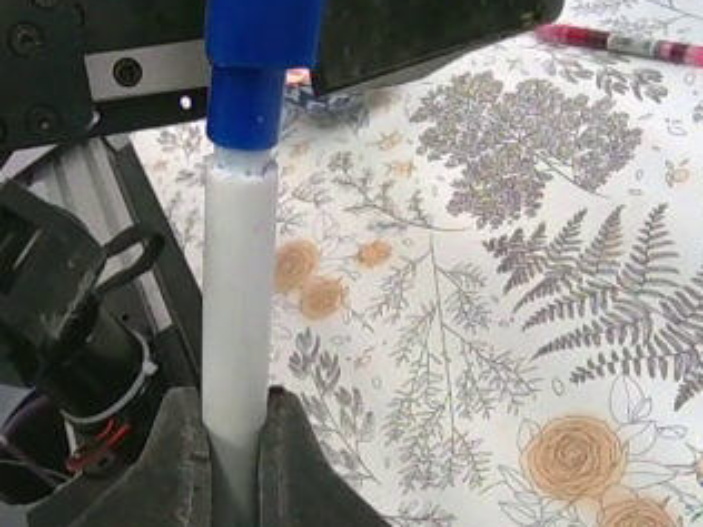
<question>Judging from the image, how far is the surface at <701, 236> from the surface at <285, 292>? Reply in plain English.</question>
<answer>About 8.7 in.</answer>
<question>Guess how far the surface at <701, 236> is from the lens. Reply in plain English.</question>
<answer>About 16.5 in from the camera.</answer>
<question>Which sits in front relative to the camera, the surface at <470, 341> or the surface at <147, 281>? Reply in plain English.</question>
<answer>That's the surface at <470, 341>.</answer>
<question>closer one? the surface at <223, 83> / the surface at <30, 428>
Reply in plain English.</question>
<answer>It's the surface at <223, 83>.</answer>
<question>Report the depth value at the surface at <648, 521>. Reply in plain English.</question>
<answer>It's about 13.5 in away.</answer>
